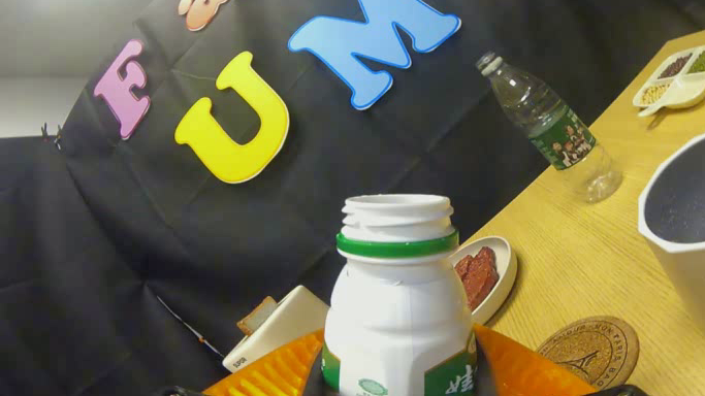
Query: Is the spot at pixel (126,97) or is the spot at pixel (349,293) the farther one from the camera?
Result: the spot at pixel (126,97)
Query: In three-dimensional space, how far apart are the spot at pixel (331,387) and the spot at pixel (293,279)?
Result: ~722mm
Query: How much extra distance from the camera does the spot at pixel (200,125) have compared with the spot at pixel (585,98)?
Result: ~194mm
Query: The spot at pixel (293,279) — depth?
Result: ~795mm
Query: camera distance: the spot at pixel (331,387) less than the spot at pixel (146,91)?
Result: yes
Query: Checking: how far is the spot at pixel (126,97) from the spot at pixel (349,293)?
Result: ~1150mm
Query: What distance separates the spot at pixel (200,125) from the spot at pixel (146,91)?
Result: ~291mm
